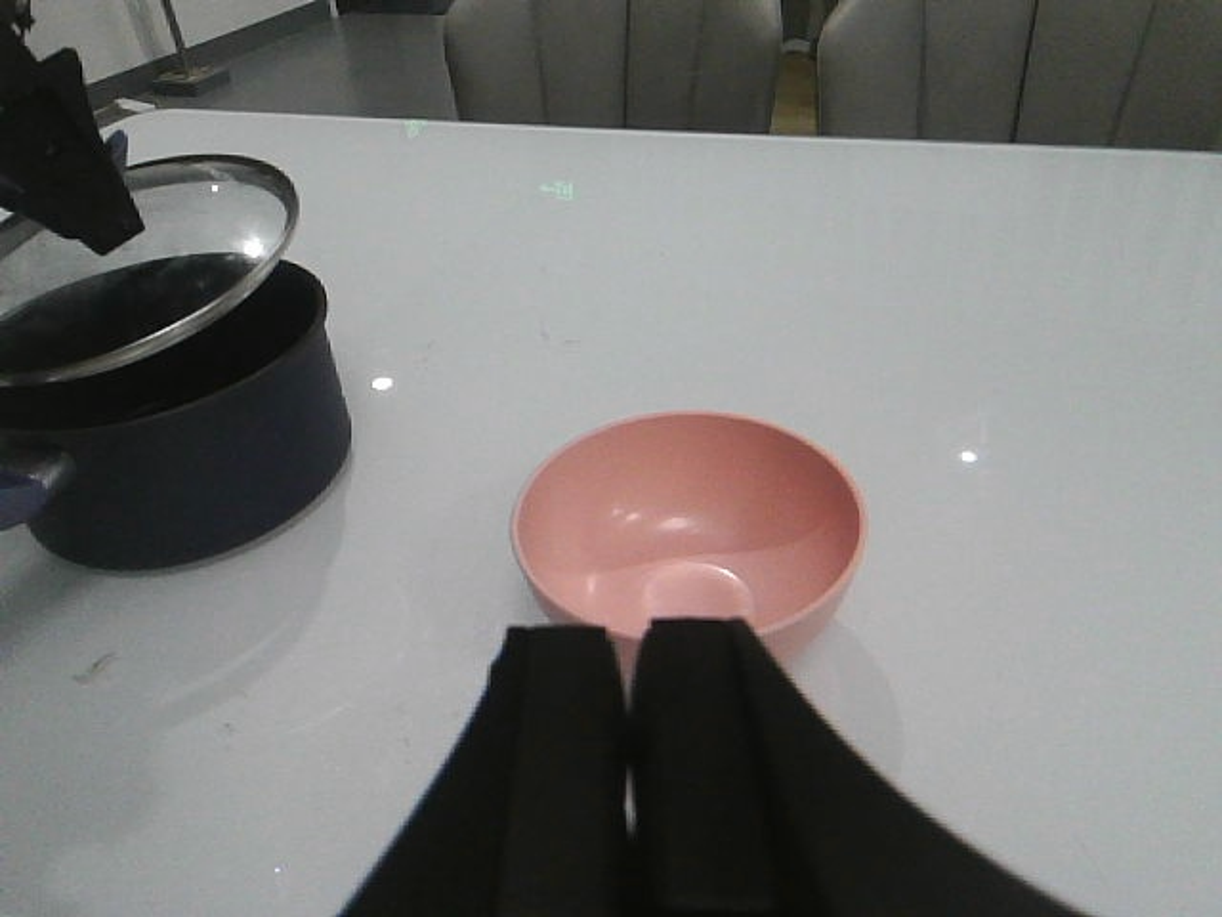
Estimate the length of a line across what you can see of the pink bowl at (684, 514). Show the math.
Actual span ≈ 13.0 cm
Edges: (514, 514), (861, 544)
Span in the image = √((861 − 514)² + (544 − 514)²) = 348 px
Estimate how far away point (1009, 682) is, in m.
0.35
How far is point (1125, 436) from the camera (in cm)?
47.2
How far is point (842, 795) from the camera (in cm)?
7.8
